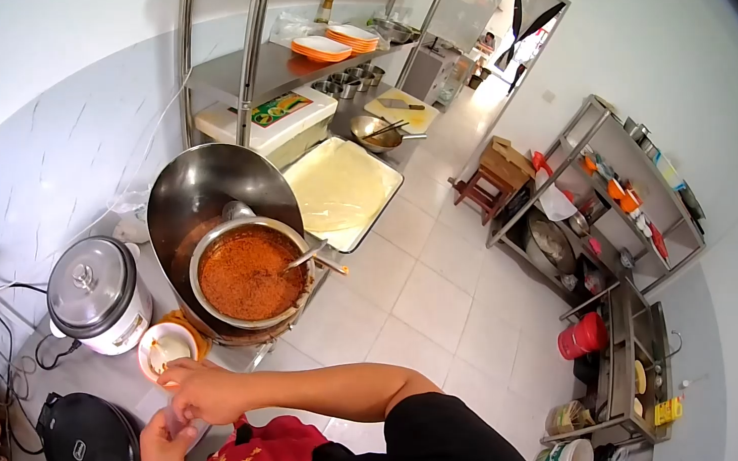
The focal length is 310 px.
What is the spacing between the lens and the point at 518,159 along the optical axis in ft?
7.511

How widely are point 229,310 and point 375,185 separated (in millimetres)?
720

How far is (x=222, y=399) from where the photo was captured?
30.9 cm

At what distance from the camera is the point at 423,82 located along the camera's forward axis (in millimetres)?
2802

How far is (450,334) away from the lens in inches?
75.04

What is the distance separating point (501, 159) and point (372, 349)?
1779mm

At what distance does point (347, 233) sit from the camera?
964mm

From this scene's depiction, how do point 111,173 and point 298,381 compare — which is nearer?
point 298,381

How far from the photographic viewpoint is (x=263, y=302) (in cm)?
62.8

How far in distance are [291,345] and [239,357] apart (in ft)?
2.601

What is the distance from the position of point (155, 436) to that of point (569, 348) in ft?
9.246

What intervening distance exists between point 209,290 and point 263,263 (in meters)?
0.143

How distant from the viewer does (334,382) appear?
0.349 meters

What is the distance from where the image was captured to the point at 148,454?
24.6 centimetres

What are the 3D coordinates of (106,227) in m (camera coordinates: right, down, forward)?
(-0.789, -0.042, 0.691)

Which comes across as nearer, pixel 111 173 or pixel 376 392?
pixel 376 392

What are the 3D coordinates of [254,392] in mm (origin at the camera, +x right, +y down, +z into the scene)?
(-138, 195, 321)

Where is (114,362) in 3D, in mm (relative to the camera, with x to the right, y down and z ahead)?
(-692, 335, 571)

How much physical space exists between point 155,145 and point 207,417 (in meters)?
0.804

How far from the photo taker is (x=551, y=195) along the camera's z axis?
208.4 centimetres
